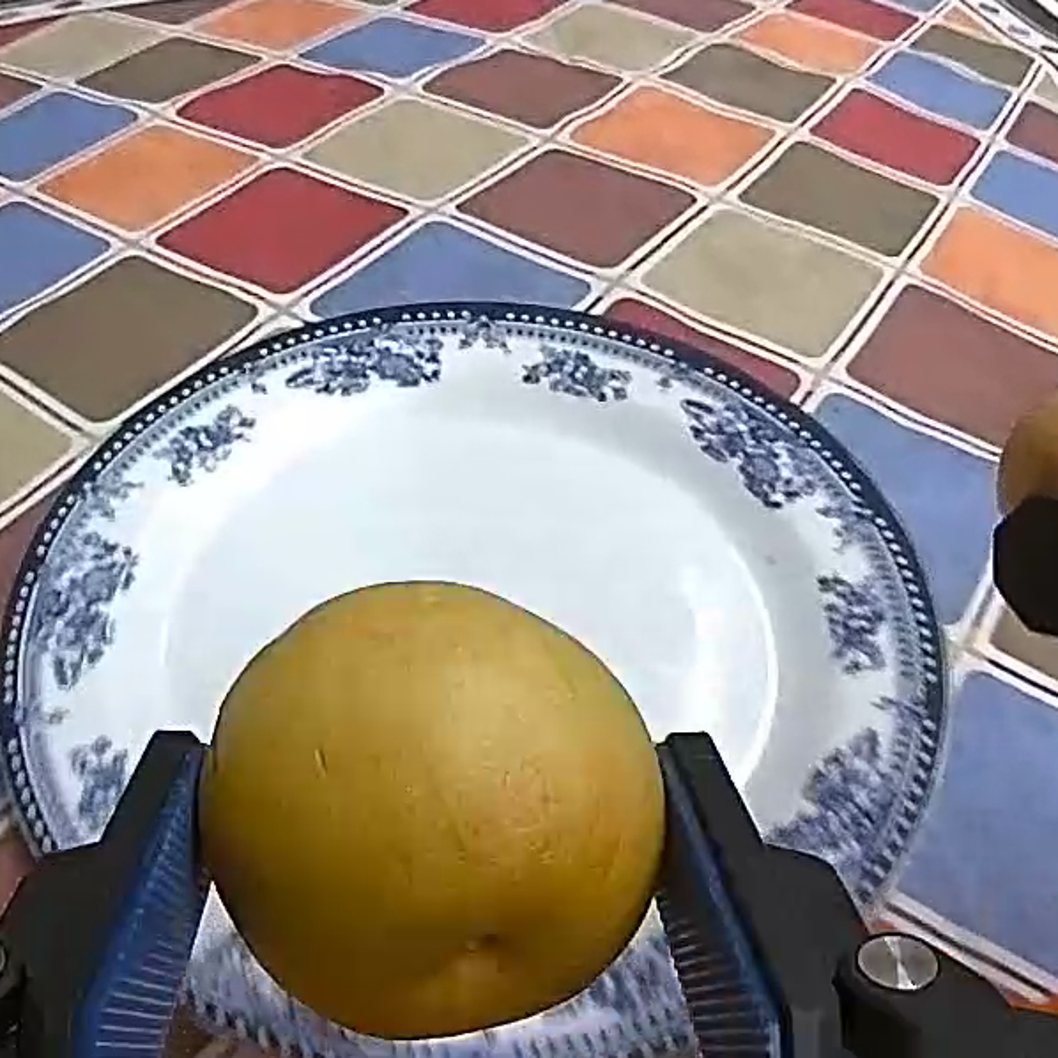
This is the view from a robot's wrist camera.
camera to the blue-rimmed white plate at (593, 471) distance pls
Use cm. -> The camera is 28.7 cm from the blue-rimmed white plate at (593, 471).
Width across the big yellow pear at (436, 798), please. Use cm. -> The big yellow pear at (436, 798): about 4.5 cm.
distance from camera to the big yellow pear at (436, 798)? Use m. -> 0.094 m, roughly.
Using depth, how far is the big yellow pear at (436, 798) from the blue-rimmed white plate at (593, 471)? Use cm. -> Somewhere around 20.0 cm.
